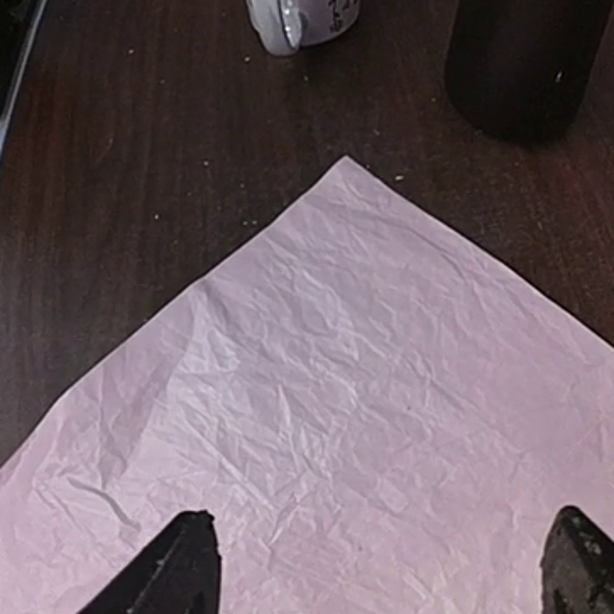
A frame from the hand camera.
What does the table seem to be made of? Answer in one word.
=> Wood
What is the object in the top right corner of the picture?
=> A dark cylindrical object
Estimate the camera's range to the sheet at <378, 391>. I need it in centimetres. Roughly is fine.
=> 29 cm
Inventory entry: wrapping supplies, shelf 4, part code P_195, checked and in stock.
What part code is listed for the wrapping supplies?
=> P_195
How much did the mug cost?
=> The photo can't show what the mug cost.
